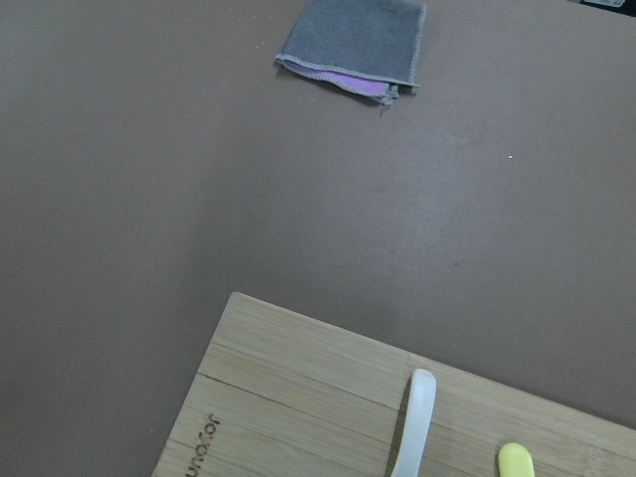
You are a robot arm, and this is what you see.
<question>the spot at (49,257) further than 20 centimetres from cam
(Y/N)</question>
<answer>Y</answer>
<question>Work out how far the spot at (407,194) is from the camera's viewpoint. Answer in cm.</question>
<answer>40.2 centimetres</answer>
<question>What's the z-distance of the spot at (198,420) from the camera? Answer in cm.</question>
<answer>30.7 centimetres</answer>
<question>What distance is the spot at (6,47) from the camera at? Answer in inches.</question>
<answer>17.4 inches</answer>
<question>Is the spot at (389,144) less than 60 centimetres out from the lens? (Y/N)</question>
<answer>Y</answer>
